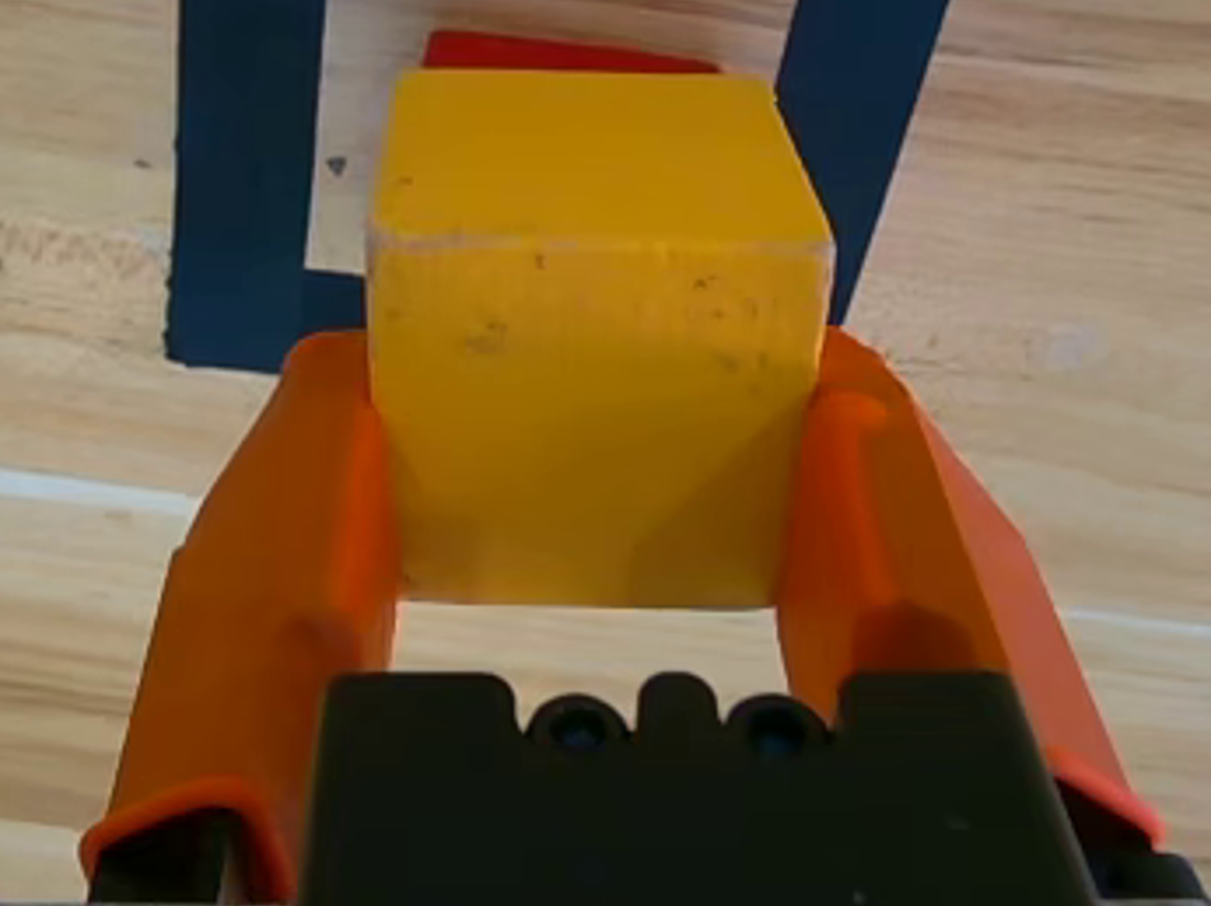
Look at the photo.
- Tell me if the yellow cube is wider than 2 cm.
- yes
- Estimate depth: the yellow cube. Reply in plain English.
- About 12 cm from the camera.
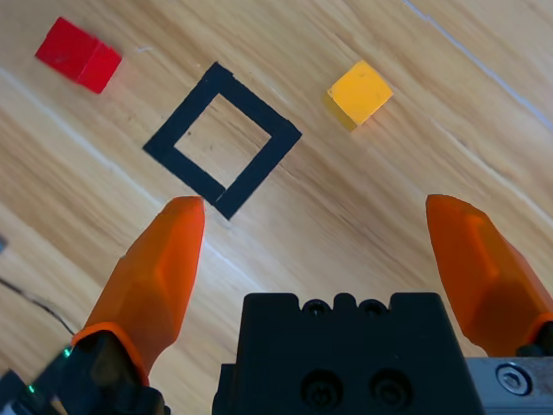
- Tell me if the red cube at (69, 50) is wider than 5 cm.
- no
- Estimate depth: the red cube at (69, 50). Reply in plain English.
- About 31 cm from the camera.
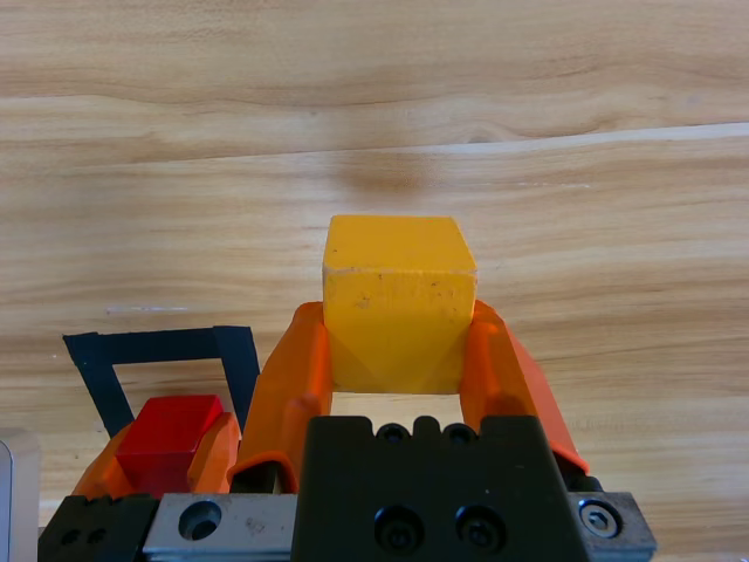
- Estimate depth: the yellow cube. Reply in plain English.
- About 12 cm from the camera.
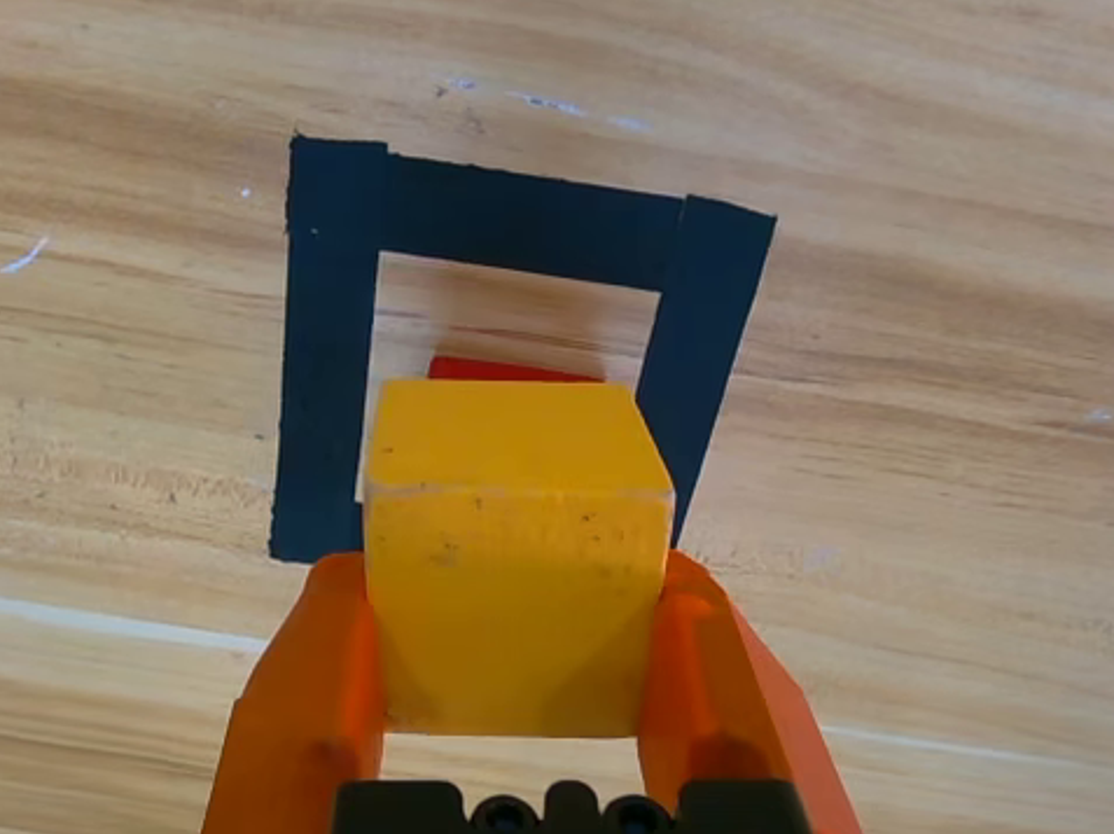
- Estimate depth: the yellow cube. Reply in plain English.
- About 12 cm from the camera.
